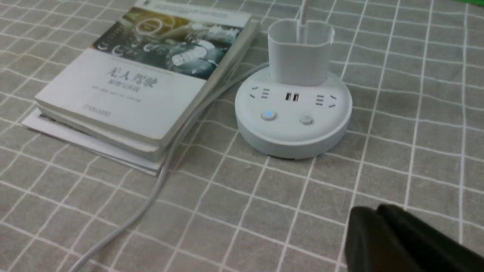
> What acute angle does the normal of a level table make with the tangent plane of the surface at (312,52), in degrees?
0 deg
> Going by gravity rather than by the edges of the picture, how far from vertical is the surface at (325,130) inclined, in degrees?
70 deg
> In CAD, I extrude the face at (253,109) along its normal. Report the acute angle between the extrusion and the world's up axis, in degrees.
6 deg
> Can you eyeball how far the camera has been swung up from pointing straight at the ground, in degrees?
39 deg
